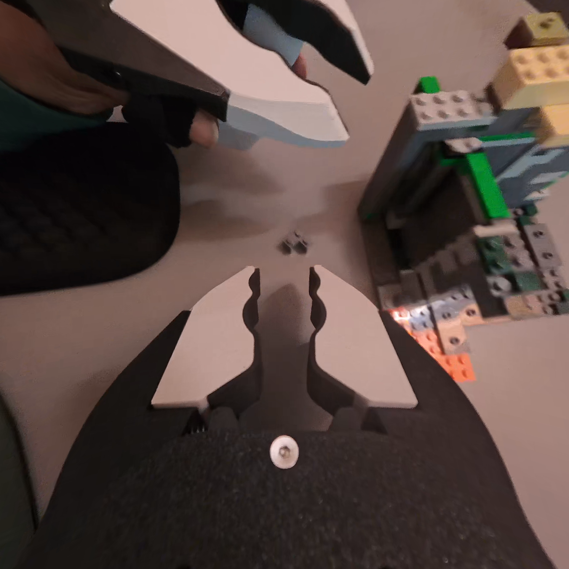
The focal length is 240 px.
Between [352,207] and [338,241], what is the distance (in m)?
0.031

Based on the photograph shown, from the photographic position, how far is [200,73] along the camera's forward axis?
0.271 feet

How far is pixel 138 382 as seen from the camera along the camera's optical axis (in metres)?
0.067

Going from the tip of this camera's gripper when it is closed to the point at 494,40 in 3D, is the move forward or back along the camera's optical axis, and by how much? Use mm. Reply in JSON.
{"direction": "forward", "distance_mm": 86}

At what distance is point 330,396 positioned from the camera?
0.231ft

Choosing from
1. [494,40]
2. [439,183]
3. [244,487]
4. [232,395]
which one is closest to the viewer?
[244,487]

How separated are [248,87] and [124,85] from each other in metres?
0.044

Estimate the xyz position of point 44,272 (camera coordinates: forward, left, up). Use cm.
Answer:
(15.5, 15.5, 0.8)

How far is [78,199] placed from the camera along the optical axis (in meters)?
0.165

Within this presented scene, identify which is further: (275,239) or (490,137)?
(275,239)

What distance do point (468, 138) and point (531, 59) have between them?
0.028 m

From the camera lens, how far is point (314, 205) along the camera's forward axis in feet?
0.606

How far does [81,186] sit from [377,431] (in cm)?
22.4

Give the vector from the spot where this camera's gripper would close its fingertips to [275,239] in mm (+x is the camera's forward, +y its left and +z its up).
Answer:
(33, 7, 25)

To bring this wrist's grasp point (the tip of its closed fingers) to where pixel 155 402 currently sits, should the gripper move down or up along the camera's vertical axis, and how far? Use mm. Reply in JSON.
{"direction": "down", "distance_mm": 39}

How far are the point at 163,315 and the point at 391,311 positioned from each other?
15.2cm

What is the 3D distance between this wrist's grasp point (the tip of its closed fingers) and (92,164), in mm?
163

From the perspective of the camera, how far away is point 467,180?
0.108m

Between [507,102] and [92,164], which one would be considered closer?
[507,102]

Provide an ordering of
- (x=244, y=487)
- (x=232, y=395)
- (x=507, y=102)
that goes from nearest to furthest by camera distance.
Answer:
(x=244, y=487) < (x=232, y=395) < (x=507, y=102)

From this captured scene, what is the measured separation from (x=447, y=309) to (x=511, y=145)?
94 millimetres

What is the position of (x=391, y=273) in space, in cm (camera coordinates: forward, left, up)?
(16.4, -7.4, 0.8)

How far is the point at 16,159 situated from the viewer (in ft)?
0.569

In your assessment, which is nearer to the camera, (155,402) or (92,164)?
(155,402)

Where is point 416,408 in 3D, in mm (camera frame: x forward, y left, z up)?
(62, -34, -32)

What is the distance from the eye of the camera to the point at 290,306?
0.164m

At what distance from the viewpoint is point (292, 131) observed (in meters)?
0.101
